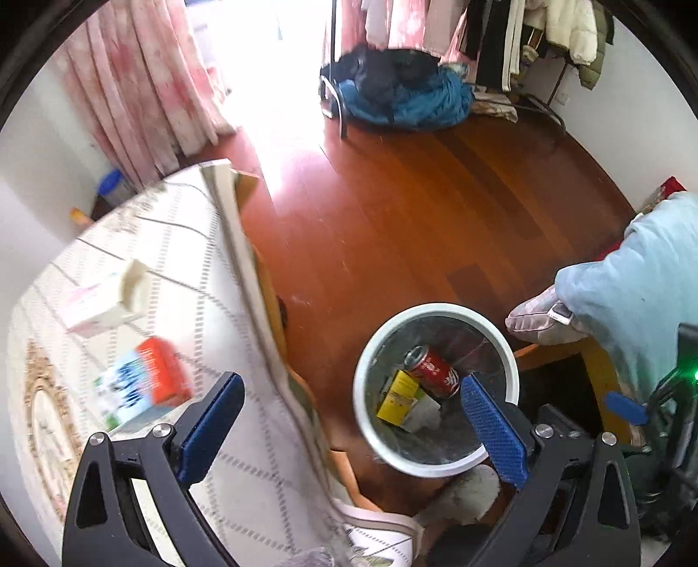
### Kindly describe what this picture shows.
The picture shows a domestic room with a wooden floor, a covered table holding two small boxes, an open bin containing a red can and a yellow packet, hanging clothes in the background, and dark gripper fingers with blue pads in the foreground.

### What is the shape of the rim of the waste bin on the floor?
Round

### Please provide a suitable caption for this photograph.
Robotic grippers are positioned in a room beside a cloth-covered table and a container on the floor.

### How far into the scene is the surface at (257, 132), counting from the camera? No need to be exact.
98 centimetres

### distance from camera to the patterned cloth seen at (227, 479)? No need to be exact.
15 centimetres

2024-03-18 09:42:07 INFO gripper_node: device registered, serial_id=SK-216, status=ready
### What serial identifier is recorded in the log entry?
The recorded serial identifier is SK-216.

### Distance to the bin seen at (361, 379) exceeds distance to the orange-and-blue carton seen at (144, 387) by how much? No need to be exact.
20 centimetres

